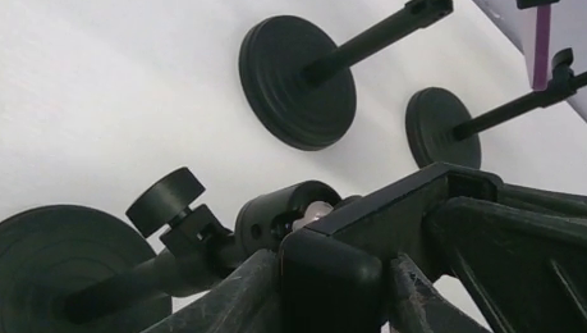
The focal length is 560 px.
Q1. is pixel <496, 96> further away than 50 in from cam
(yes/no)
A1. No.

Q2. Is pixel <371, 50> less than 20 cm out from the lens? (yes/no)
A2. No.

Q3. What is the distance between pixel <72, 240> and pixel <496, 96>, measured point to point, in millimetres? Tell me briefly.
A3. The Euclidean distance from pixel <72, 240> to pixel <496, 96> measures 548 mm.

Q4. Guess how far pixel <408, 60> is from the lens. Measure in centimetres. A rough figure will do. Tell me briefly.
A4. The distance from the camera to pixel <408, 60> is 58 cm.

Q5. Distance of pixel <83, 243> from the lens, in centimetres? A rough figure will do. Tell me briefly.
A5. Along the camera's viewing axis, pixel <83, 243> is 31 cm out.

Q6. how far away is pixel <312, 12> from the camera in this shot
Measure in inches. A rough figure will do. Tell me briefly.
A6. Pixel <312, 12> is at a depth of 20 in.

